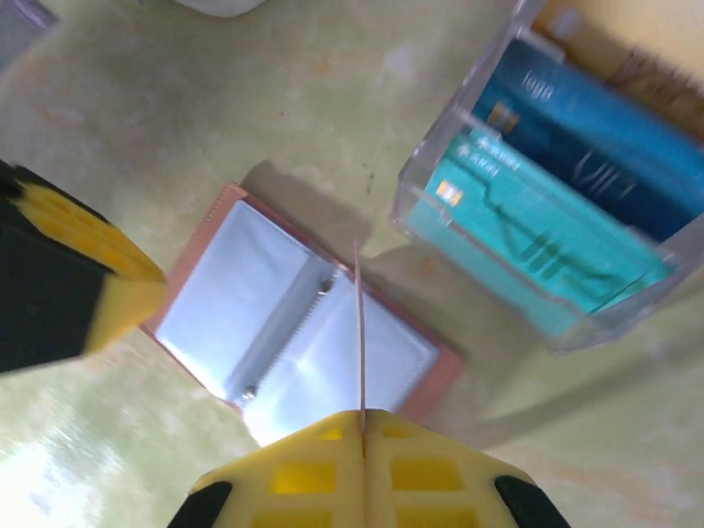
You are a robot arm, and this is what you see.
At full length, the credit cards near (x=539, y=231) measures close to 0.088 meters.
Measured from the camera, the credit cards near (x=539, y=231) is 0.167 meters away.
